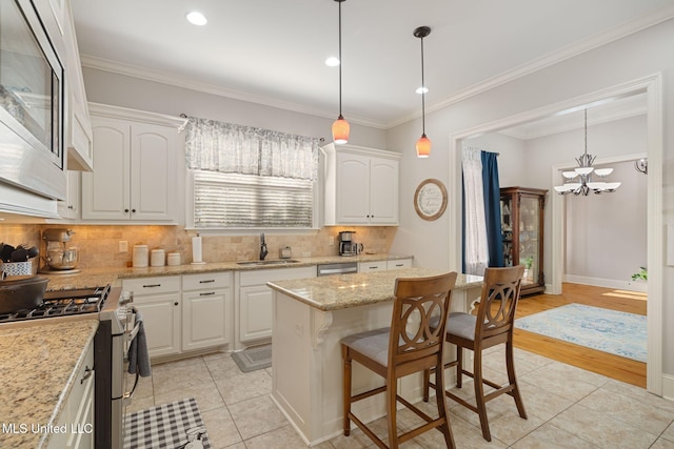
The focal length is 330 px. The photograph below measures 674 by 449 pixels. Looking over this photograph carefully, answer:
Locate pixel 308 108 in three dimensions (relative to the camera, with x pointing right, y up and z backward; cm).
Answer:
(-40, 160, -455)

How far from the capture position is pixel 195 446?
2.02 metres

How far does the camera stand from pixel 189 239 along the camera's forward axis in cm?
378

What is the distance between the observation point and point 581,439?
6.88ft

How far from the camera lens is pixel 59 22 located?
4.15 ft

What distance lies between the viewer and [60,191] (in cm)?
126

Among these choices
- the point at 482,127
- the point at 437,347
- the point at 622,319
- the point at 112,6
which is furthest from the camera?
the point at 622,319

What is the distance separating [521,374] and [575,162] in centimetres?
459

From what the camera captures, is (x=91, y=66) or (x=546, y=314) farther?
(x=546, y=314)

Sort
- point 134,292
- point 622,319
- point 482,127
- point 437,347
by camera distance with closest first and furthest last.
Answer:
point 437,347, point 134,292, point 482,127, point 622,319

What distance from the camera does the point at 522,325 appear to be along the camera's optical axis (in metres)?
4.40

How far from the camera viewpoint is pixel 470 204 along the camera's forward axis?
5.54 metres

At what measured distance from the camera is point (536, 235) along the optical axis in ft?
20.5

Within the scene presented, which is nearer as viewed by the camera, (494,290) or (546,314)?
(494,290)

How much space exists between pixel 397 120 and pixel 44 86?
462cm

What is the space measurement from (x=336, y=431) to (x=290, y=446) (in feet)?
0.99

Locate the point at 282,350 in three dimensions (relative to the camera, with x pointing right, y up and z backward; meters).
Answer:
(-0.39, -0.90, -2.35)

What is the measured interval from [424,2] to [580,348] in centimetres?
381

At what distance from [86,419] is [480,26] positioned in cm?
358

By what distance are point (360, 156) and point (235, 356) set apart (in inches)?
119

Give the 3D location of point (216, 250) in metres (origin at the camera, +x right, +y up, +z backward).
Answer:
(-1.44, -0.31, -3.93)

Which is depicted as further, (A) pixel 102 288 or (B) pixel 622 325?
(B) pixel 622 325

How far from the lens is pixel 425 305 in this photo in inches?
96.5
